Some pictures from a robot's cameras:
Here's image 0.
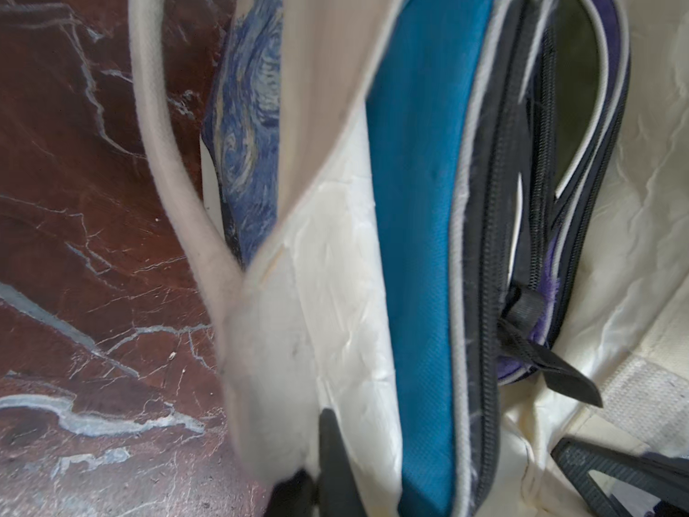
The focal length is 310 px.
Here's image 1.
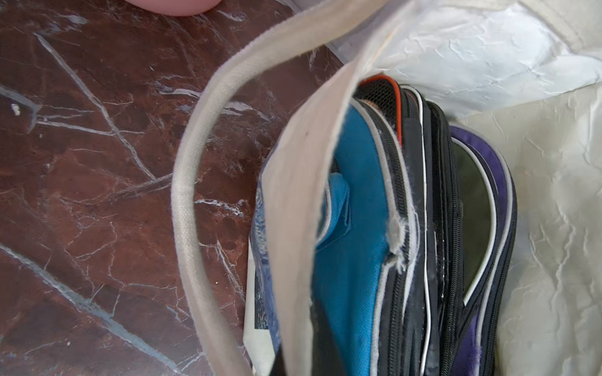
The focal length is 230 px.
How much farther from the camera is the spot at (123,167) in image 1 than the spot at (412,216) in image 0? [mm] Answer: 127 mm
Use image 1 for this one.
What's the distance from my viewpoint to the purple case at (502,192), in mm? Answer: 181 mm
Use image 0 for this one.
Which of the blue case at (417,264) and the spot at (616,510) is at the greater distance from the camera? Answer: the spot at (616,510)
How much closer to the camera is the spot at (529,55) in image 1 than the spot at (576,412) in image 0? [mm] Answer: 61 mm
